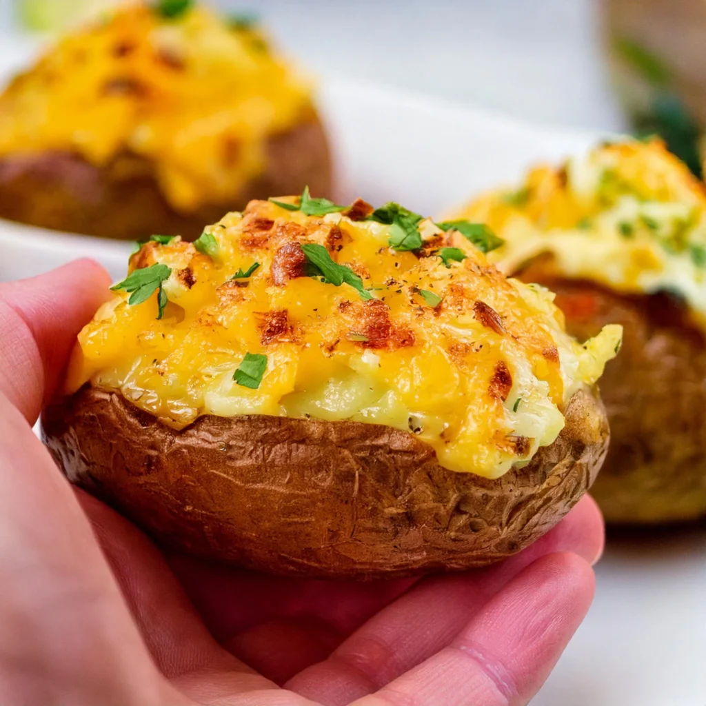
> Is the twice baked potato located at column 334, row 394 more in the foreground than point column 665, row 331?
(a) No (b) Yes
(b) Yes
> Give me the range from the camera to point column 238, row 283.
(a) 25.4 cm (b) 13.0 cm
(a) 25.4 cm
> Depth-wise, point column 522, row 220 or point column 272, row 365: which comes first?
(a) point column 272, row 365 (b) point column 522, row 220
(a) point column 272, row 365
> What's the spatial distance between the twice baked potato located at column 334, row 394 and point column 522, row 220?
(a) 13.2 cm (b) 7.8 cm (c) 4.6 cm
(a) 13.2 cm
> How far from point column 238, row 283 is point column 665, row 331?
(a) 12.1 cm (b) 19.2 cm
(a) 12.1 cm
